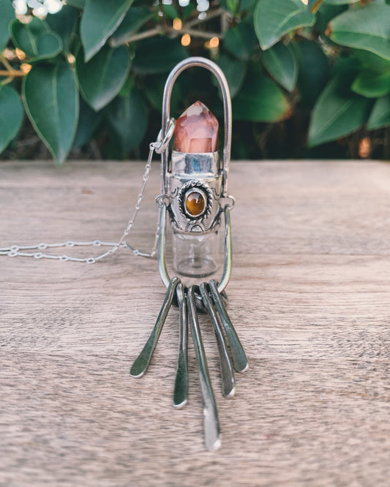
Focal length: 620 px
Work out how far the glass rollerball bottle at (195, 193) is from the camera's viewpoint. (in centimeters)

Close to 16.7 centimeters.

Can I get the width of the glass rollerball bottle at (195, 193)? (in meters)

0.014 meters or so.

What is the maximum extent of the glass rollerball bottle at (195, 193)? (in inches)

Looks like 1.9 inches.

